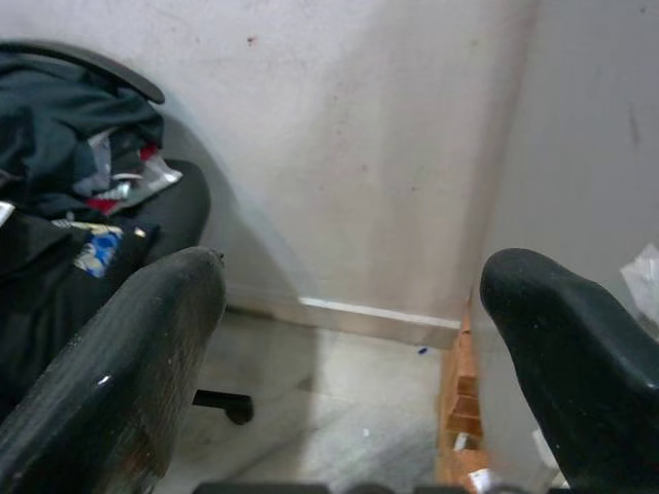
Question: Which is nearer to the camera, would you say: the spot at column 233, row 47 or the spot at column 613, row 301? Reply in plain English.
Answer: The spot at column 613, row 301, by the look of it.

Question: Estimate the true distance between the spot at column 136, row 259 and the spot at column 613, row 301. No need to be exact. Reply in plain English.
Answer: Around 52 cm.

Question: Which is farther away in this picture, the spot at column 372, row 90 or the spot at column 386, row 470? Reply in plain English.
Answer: The spot at column 386, row 470.

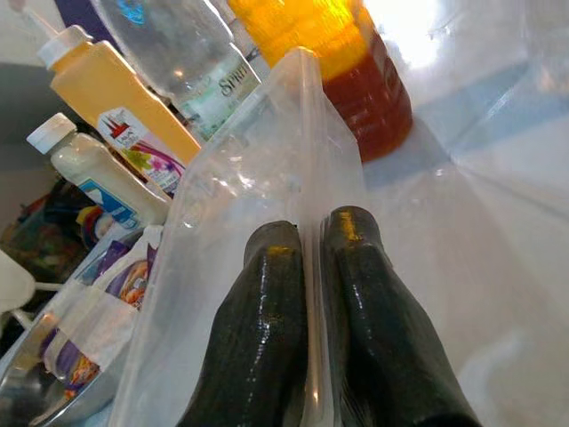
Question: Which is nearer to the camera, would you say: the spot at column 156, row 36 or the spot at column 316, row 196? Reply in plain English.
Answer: The spot at column 316, row 196, by the look of it.

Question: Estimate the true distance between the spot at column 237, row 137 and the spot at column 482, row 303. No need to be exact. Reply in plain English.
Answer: Around 16 cm.

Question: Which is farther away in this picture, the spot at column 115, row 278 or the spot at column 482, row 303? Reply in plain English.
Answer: The spot at column 115, row 278.

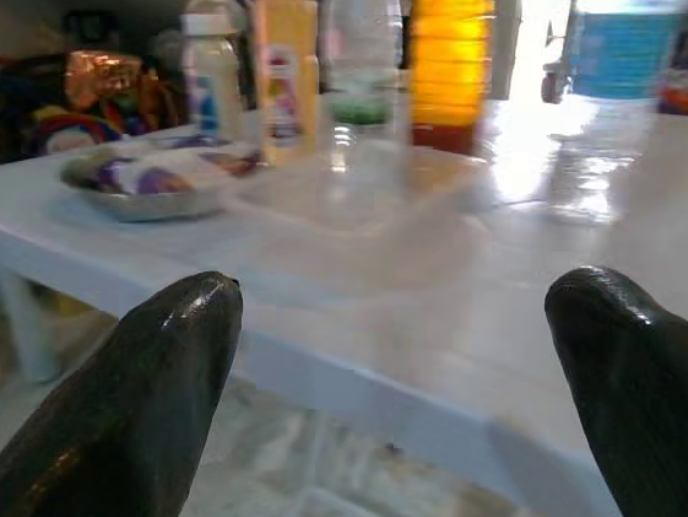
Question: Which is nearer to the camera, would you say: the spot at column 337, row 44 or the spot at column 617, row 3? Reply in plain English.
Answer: The spot at column 617, row 3, by the look of it.

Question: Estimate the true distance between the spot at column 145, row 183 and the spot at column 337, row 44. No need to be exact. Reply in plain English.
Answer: Around 18 cm.

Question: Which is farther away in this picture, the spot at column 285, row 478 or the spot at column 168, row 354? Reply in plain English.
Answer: The spot at column 285, row 478.

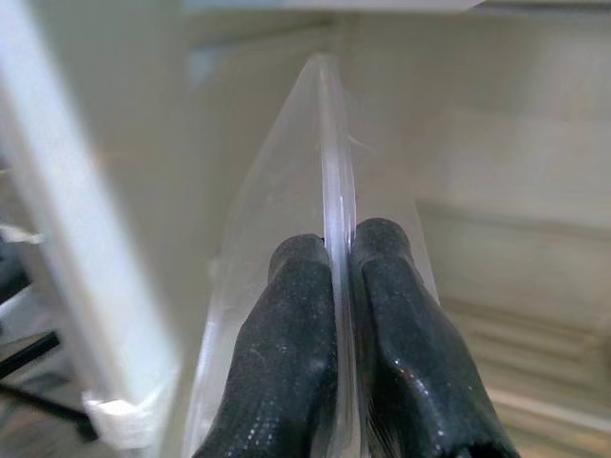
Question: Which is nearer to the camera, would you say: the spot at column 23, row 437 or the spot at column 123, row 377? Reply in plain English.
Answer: The spot at column 123, row 377, by the look of it.

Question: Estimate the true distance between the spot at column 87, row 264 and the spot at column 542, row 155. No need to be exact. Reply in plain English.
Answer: Around 37 cm.

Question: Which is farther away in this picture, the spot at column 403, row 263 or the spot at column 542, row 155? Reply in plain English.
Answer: The spot at column 542, row 155.

